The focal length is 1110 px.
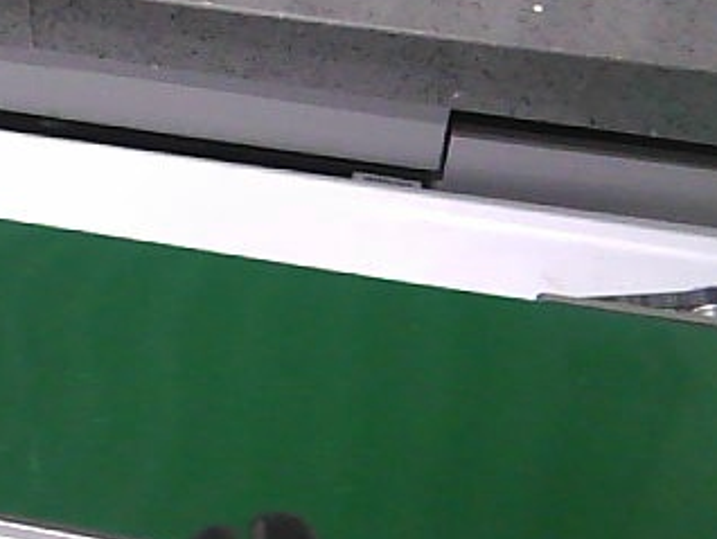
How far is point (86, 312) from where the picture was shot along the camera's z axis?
0.397m

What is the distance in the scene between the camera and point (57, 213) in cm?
57.0

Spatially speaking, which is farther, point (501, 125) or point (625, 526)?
point (501, 125)

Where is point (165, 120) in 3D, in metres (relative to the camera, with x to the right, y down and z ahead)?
(-0.108, -0.084, 0.620)

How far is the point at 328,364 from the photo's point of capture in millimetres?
389

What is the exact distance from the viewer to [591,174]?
615 millimetres

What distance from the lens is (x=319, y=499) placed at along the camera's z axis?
339mm

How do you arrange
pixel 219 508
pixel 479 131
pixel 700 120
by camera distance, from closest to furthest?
pixel 219 508, pixel 700 120, pixel 479 131

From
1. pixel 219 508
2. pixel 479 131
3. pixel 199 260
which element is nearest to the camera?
pixel 219 508

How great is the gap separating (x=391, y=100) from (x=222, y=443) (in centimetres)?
27.4

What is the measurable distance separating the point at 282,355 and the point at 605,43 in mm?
269

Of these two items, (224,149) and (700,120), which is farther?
(224,149)

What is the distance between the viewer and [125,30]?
1.876ft

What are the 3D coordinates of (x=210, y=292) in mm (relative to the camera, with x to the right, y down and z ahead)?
(-55, 8, 414)

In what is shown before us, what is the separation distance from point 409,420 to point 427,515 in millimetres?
41

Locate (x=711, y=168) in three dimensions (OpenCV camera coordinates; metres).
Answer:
(0.181, -0.052, 0.605)

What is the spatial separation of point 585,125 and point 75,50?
266 mm

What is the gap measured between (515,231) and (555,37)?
10.0cm

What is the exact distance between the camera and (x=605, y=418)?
382 millimetres

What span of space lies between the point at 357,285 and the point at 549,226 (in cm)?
21.0

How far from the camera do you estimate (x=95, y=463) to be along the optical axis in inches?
13.36

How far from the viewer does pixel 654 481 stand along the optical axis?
1.185ft

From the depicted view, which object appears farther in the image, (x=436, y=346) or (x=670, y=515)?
(x=436, y=346)
